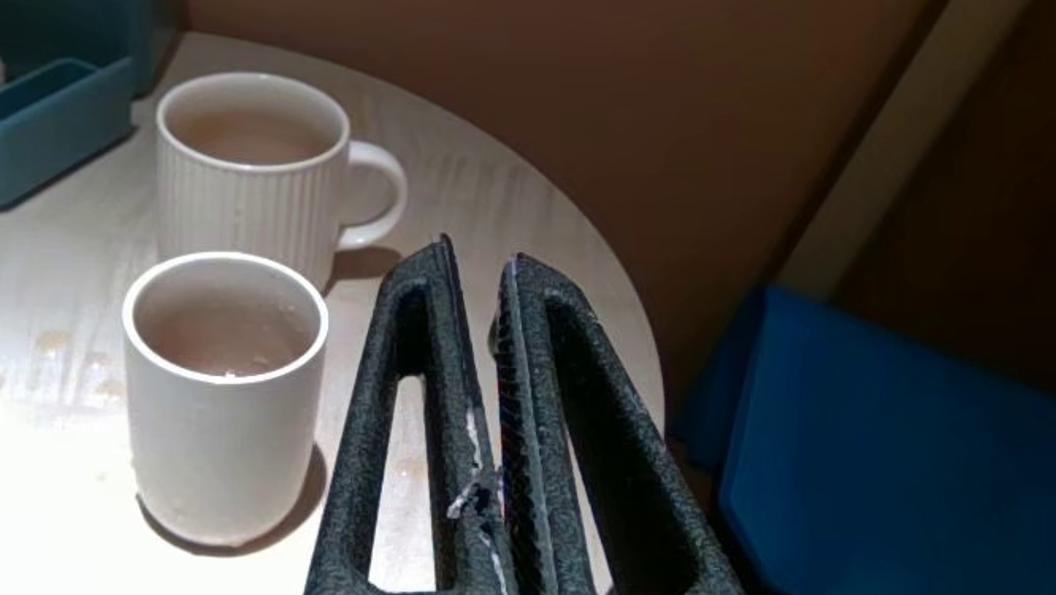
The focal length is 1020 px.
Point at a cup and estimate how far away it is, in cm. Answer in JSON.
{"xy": [233, 168], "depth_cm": 45.4}
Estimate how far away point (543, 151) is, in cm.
85.2
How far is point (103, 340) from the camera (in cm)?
50.2
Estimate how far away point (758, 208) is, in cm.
88.8
